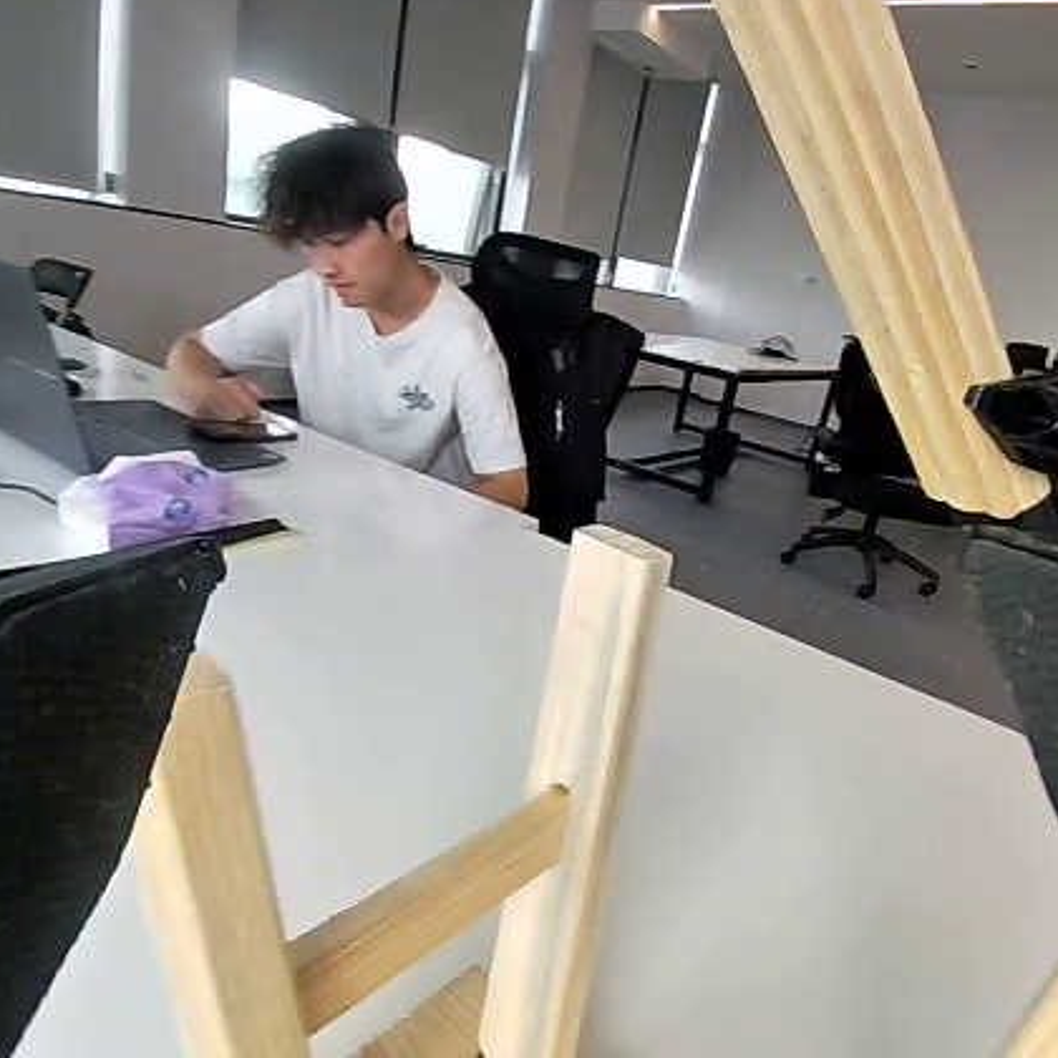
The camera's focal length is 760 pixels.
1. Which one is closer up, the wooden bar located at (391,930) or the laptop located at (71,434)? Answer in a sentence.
Of the wooden bar located at (391,930) and the laptop located at (71,434), nearest the camera position is the wooden bar.
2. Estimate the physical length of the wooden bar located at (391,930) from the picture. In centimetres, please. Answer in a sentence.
The physical length of the wooden bar located at (391,930) comes to roughly 10.9 centimetres.
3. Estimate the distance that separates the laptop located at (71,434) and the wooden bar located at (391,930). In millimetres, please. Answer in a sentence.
Between the laptop located at (71,434) and the wooden bar located at (391,930), the distance is 762 millimetres.
